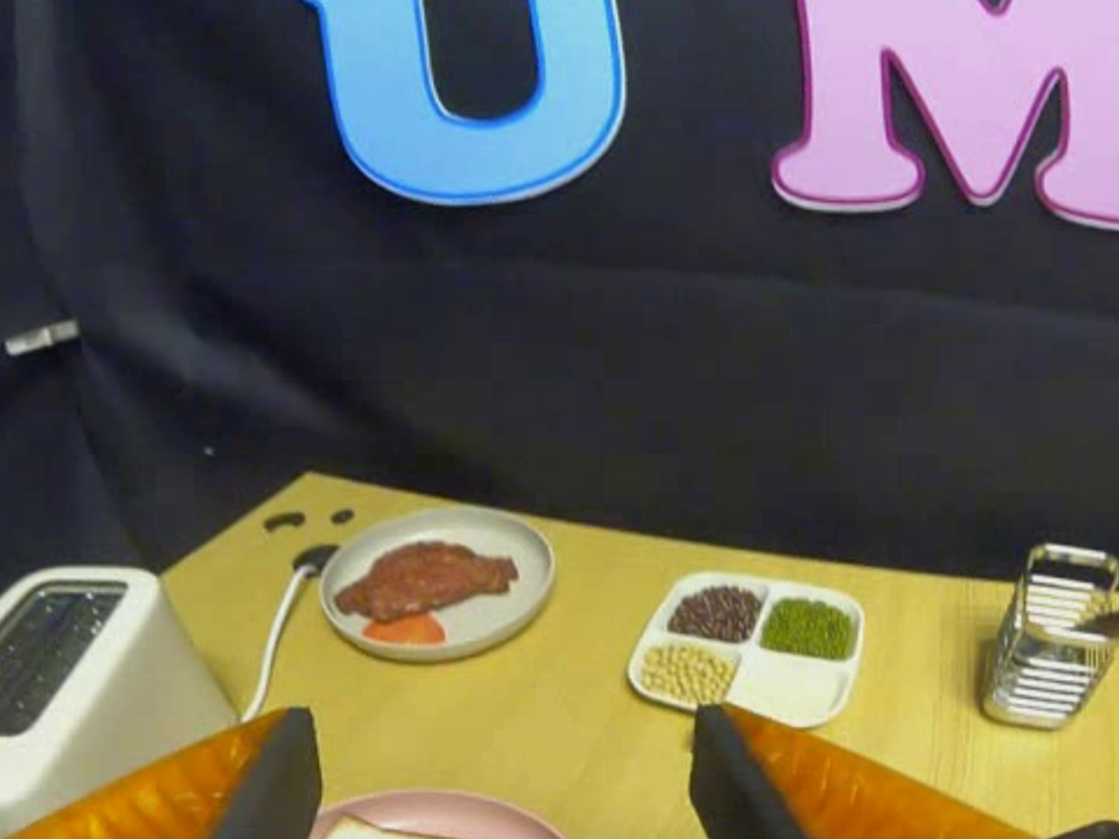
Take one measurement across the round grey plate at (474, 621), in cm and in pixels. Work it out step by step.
Real size ~ 21.1 cm
Opposite edges: (321, 614), (554, 556)
Size in pixels = sqrt((554 - 321)**2 + (614 - 556)**2) = 240 px
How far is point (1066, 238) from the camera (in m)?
0.43
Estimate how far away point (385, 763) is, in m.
0.47
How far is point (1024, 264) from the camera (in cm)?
45.4
